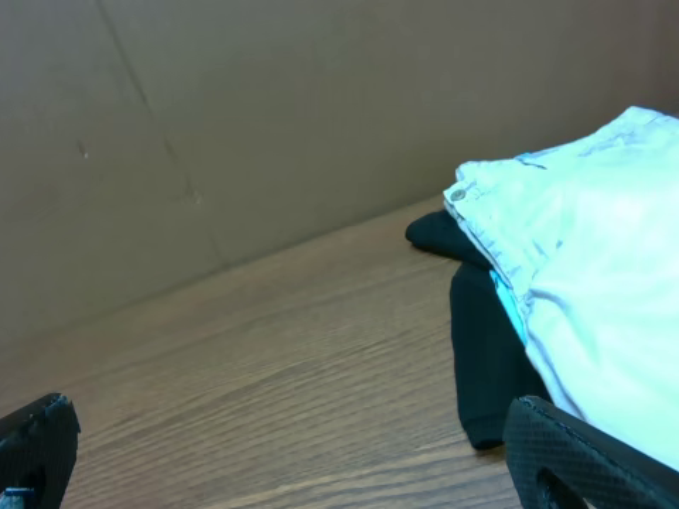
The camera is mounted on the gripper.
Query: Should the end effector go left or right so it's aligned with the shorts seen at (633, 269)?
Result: Right, I think.
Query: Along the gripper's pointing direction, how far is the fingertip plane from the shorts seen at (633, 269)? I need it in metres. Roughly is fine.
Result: About 0.20 metres along the axis.
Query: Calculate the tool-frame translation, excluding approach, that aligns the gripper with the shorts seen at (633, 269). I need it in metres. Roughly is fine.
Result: Shift 0.23 metres right and 0.07 metres down.
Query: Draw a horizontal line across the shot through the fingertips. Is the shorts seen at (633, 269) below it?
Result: No.
